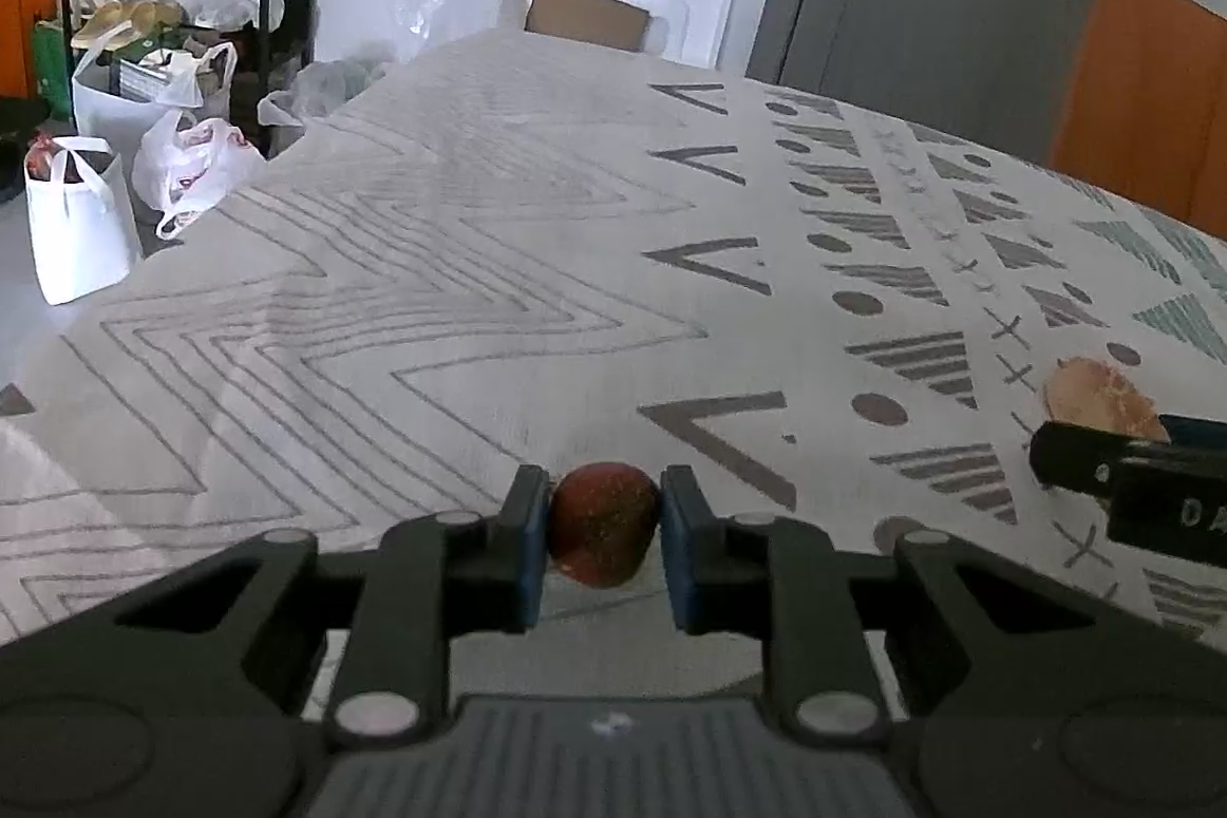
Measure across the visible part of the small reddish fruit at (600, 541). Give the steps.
Real size ≈ 2.3 cm
Edges: (595, 588), (609, 461)
Size in the image = √((609 − 595)² + (588 − 461)²) = 128 px
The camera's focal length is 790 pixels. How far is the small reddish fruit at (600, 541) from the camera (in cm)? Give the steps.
Distance from the camera = focal length × real size / size in the image = 790 × 2.3 / 128 = 14.2 cm
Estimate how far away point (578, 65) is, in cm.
42.9
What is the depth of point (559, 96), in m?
0.39
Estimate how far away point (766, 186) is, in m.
0.34
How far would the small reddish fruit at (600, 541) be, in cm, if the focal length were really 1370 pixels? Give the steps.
Distance from the camera = focal length × real size / size in the image = 1370 × 2.3 / 128 = 24.6 cm
